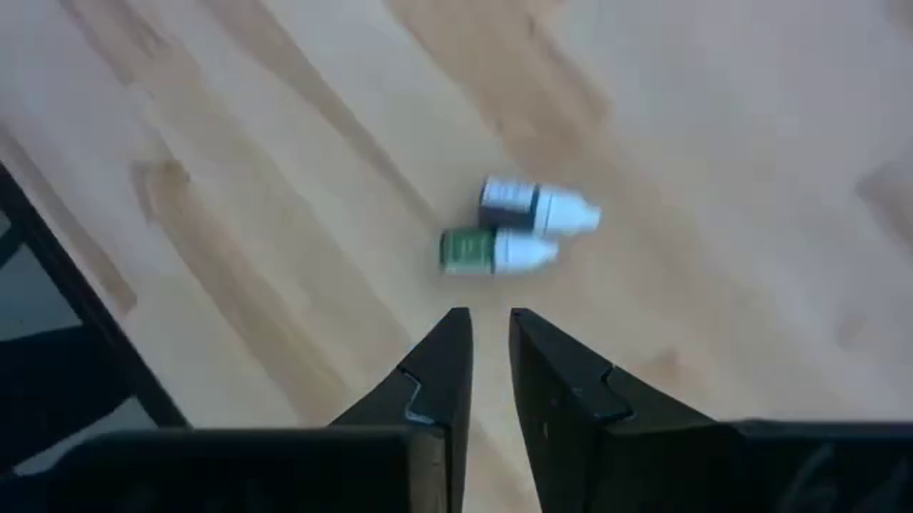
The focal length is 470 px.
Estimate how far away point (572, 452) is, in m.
0.073
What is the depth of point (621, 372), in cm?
7.5
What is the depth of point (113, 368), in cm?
26.5
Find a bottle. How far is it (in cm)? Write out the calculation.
Pixel: (539, 208)
Opposite edges: (479, 200), (599, 218)
Apparent span = √((599 − 479)² + (218 − 200)²) = 121 px
Actual span ≈ 4.9 cm
Distance from the camera = focal length × actual span / apparent span = 470 × 4.9 / 121 = 19.0 cm
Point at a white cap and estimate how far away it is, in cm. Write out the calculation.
Pixel: (524, 251)
Opposite edges: (494, 251), (557, 251)
Apparent span = 557 − 494 = 63 px
Actual span ≈ 2.6 cm
Distance from the camera = focal length × actual span / apparent span = 470 × 2.6 / 63 = 19.4 cm
